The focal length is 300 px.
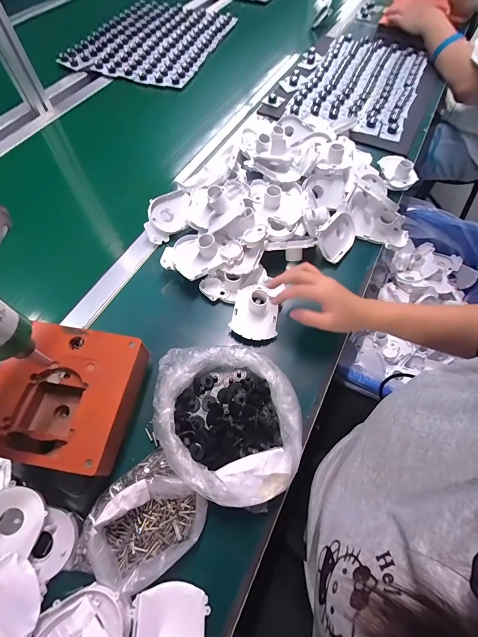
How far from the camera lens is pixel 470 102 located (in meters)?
0.776

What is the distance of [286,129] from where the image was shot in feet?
2.051

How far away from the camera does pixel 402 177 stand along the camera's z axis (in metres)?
0.585

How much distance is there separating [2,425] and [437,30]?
49.73 inches

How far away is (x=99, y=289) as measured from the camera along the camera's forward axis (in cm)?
54.0

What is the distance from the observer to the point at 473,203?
1116 mm

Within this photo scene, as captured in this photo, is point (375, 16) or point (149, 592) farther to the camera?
point (375, 16)

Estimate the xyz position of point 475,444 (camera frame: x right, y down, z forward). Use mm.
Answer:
(169, 90, 212)

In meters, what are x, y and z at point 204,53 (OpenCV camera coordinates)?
(-0.095, -0.725, 0.813)

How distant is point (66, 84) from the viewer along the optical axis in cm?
76.1

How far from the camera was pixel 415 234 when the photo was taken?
781 millimetres

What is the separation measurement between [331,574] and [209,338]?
0.983ft

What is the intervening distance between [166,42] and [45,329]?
89.4cm

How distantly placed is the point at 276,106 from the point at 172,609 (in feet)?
2.966

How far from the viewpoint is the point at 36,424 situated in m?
0.339

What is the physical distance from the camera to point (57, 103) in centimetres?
77.3

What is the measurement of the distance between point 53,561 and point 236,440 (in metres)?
0.222

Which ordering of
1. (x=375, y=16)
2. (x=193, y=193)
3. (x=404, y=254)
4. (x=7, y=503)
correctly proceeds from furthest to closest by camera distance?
(x=375, y=16) > (x=404, y=254) > (x=193, y=193) > (x=7, y=503)

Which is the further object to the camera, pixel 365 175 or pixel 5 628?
pixel 365 175

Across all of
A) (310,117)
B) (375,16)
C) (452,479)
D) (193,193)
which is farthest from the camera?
(375,16)

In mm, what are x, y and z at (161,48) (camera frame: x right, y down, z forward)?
(-208, -727, 800)

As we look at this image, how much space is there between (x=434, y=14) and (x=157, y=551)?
123.6cm

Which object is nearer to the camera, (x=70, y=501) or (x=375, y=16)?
(x=70, y=501)
